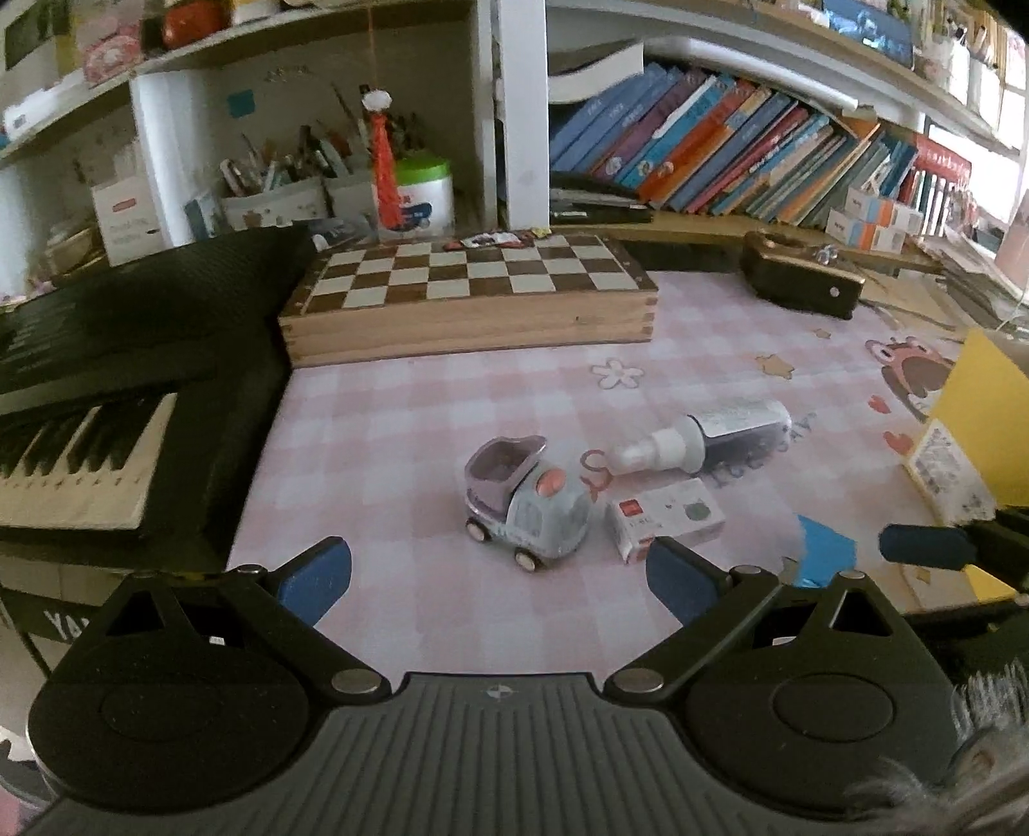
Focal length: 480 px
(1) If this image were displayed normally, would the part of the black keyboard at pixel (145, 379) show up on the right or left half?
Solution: left
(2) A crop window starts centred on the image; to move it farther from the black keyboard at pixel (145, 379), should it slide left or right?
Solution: right
